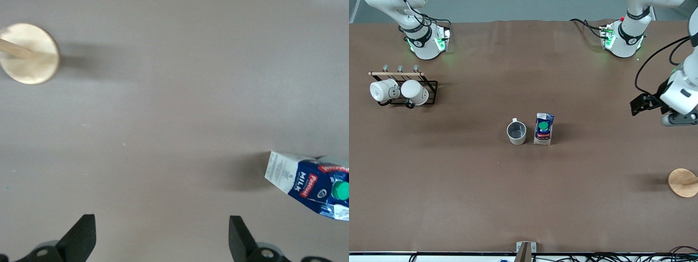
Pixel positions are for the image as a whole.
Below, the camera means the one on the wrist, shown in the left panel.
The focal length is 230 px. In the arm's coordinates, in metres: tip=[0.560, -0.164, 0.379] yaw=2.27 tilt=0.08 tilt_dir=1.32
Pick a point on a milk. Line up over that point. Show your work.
Milk: at (313, 187)
Going straight down, the gripper lands at: (165, 145)
Gap right in the picture ≈ 0.270 m
Gap up in the picture ≈ -0.060 m
Picture right, in the arm's axes = (cos(yaw), sin(yaw)) = (cos(2.27), sin(2.27)) = (-0.644, 0.765)
Picture up, in the arm's axes = (-sin(yaw), cos(yaw)) = (-0.765, -0.644)
Move = gap right × picture right + gap up × picture up = 0.270 × (-0.644, 0.765) + (-0.060) × (-0.765, -0.644) = (-0.128, 0.245) m
Target = tip + move = (0.560, -0.164) + (-0.128, 0.245) = (0.432, 0.081) m
Length of the move = √((-0.128)² + 0.245²) = 0.276 m
Lined up before the move (within 0.02 m)? 0.276 ≥ 0.02, so no
